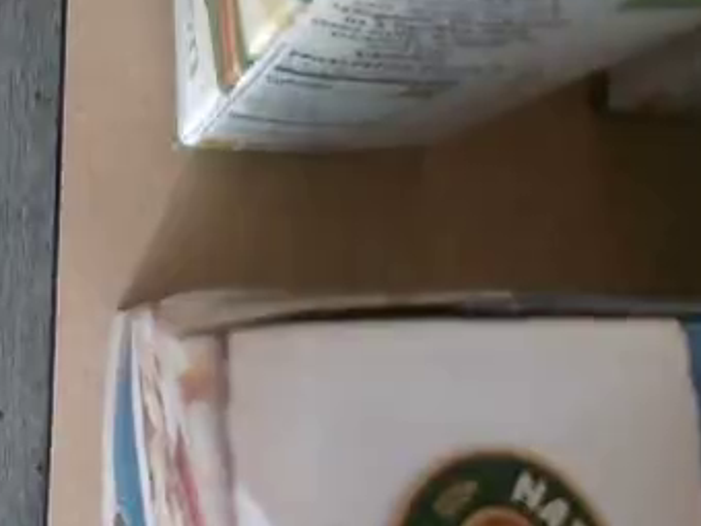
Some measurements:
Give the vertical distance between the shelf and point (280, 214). Measured up from the shelf, point (280, 214) is at 0.0cm.
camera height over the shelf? The camera is 31.3cm above the shelf.
